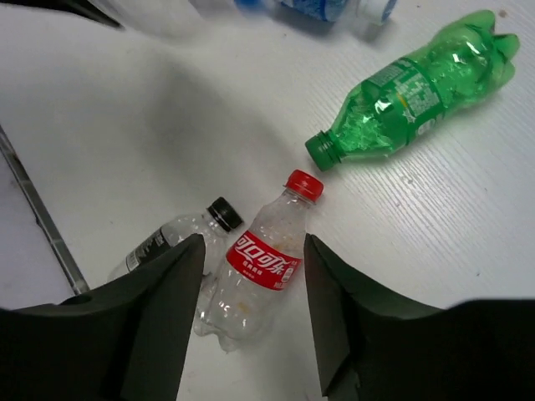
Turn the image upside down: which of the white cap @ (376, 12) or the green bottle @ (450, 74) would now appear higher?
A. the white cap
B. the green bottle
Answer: B
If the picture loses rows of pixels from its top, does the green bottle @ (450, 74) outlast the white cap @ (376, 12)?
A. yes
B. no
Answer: A
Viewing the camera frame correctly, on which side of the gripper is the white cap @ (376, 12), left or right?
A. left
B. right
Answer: B
